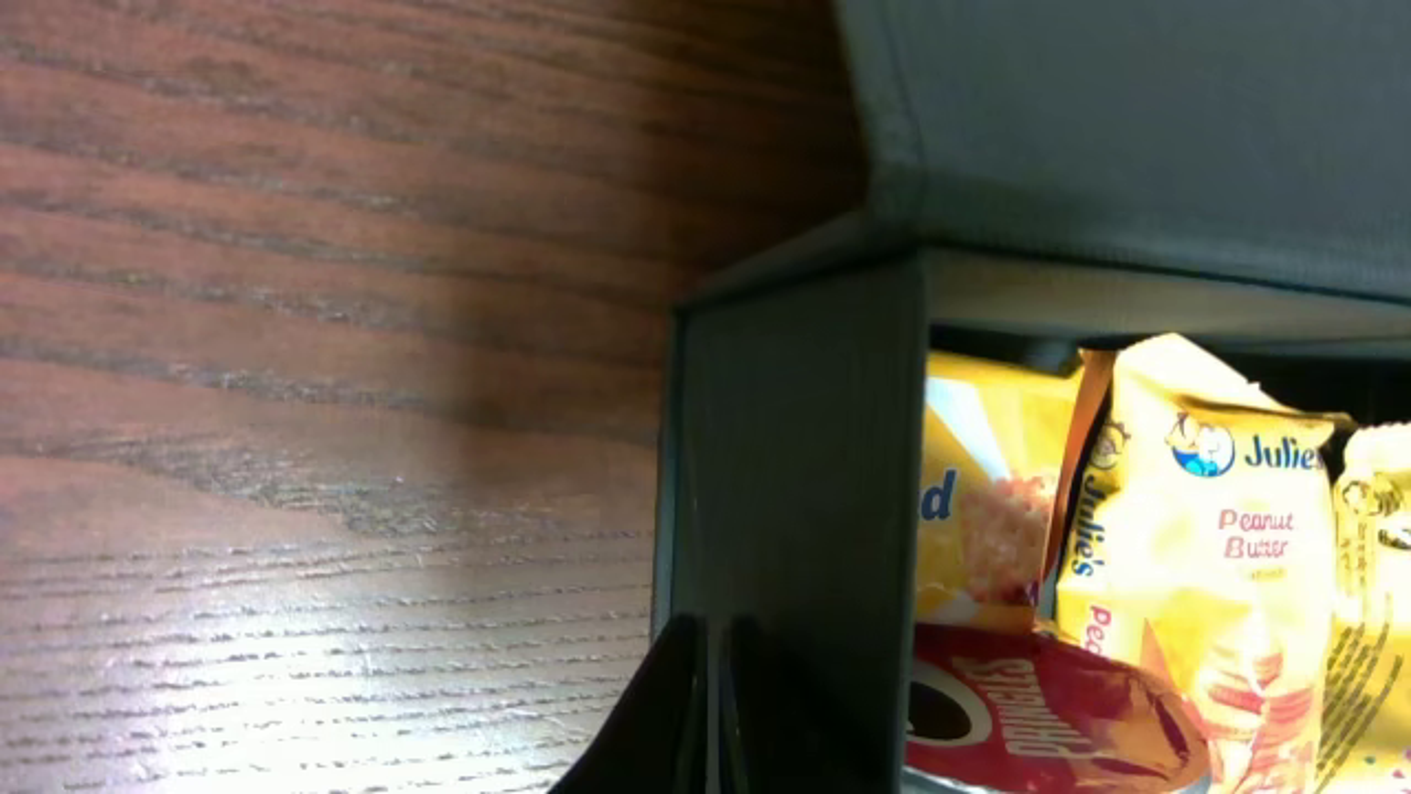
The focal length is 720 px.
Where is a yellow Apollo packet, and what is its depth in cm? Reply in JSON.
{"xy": [997, 404], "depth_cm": 12.5}
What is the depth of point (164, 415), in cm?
11.8
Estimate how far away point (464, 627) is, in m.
0.134
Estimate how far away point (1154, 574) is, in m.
0.134
